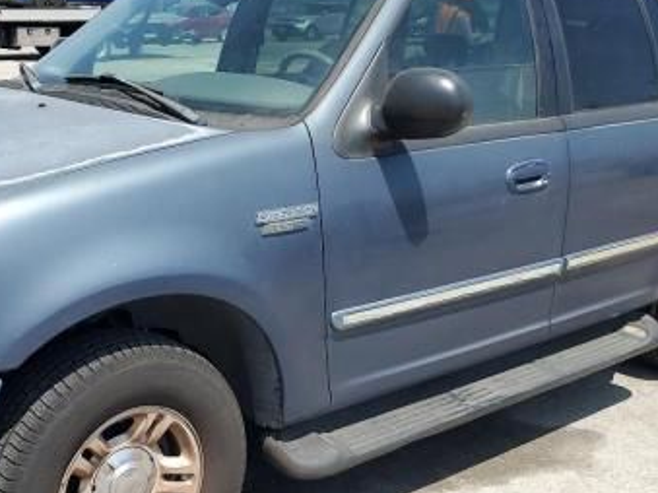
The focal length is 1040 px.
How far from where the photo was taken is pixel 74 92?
3.49 metres

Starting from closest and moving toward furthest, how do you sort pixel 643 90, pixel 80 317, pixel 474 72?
pixel 80 317 < pixel 474 72 < pixel 643 90

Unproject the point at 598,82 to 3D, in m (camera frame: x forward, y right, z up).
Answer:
(4.06, 1.01, 0.62)

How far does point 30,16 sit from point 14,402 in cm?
2194

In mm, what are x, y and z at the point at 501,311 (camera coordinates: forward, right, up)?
(3722, 597, -227)

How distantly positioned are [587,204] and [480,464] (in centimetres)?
105

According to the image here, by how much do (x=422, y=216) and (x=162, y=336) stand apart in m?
0.95

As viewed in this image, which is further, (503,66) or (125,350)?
(503,66)

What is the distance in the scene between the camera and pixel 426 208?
3300 millimetres

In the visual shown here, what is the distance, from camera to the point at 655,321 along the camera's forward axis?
4673mm

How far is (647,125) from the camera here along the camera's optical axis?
4.23m

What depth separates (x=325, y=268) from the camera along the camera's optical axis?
3.05 metres

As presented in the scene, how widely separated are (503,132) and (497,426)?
4.56ft

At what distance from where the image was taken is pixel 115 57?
12.3 feet

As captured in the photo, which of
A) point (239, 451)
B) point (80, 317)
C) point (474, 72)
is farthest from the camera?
point (474, 72)

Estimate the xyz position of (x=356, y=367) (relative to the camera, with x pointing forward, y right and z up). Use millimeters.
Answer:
(3259, 82, -376)

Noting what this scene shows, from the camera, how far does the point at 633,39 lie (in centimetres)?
429

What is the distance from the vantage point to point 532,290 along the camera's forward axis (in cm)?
382

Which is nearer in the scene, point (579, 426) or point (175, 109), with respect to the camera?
point (175, 109)

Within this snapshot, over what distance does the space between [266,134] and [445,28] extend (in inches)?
35.3

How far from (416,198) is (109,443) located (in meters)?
1.21

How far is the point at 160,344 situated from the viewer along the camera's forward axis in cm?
273

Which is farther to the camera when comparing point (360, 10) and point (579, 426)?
point (579, 426)
